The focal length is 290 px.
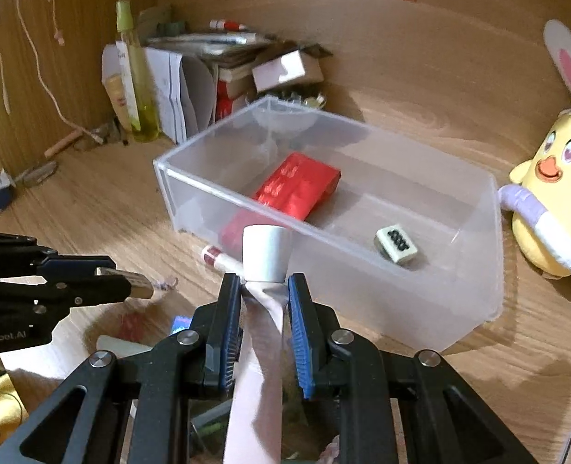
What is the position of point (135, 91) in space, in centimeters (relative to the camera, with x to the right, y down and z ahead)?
(-20.5, -19.3, 32.2)

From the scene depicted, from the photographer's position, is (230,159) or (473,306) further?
(230,159)

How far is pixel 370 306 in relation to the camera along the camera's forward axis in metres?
0.180

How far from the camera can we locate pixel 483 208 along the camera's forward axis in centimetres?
21.8

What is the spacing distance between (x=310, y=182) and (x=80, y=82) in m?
0.429

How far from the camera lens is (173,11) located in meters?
0.386

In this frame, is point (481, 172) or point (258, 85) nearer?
point (481, 172)

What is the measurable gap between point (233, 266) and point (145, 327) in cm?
8.4

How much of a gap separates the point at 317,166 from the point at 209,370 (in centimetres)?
24.2

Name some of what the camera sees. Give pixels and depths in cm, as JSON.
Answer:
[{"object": "mahjong tile", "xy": [397, 244], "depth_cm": 22.8}, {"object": "pink tube", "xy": [254, 391], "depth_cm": 8.4}, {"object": "red box", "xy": [298, 187], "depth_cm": 26.9}]

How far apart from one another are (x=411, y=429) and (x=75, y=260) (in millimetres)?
202

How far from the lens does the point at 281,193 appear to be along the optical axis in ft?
0.876

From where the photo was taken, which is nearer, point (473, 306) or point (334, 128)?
point (473, 306)

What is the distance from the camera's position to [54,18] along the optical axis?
0.767ft

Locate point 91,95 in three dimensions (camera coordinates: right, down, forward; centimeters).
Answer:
(-33.9, -23.9, 37.7)

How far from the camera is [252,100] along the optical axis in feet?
1.170

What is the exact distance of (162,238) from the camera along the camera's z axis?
252mm

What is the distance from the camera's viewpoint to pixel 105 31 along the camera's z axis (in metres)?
0.331
